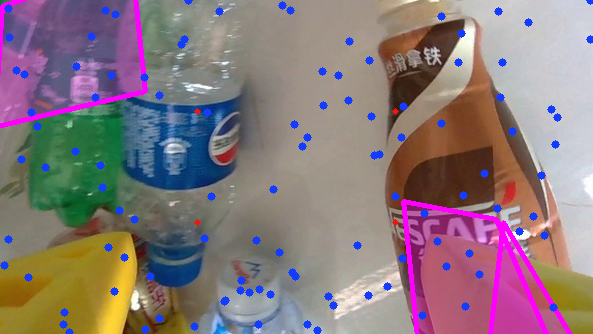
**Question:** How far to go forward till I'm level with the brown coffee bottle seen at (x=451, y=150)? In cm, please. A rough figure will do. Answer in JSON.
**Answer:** {"estimate_cm": 5}

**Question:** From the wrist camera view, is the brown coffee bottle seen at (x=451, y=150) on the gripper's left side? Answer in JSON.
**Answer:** {"estimate": false}

